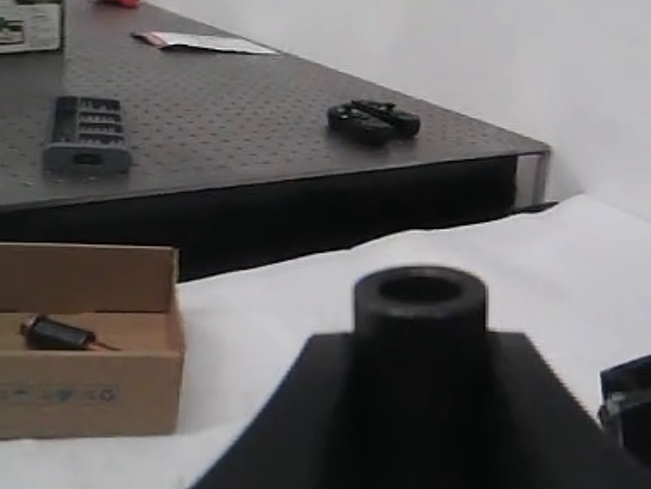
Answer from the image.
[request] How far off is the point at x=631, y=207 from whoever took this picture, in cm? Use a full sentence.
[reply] Relative to the camera, the point at x=631, y=207 sits at a depth of 97.0 cm.
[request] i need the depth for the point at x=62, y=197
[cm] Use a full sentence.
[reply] The point at x=62, y=197 has a depth from the camera of 66.5 cm.
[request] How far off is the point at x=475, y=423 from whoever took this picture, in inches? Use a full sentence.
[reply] In camera coordinates, the point at x=475, y=423 has a depth of 4.2 in.
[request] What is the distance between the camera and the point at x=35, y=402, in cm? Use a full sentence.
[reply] The range from the camera to the point at x=35, y=402 is 47.4 cm.
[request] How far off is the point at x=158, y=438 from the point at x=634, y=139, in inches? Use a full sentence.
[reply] distance from the point at x=634, y=139 to the point at x=158, y=438 is roughly 26.8 in
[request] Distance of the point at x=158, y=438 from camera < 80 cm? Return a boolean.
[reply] True
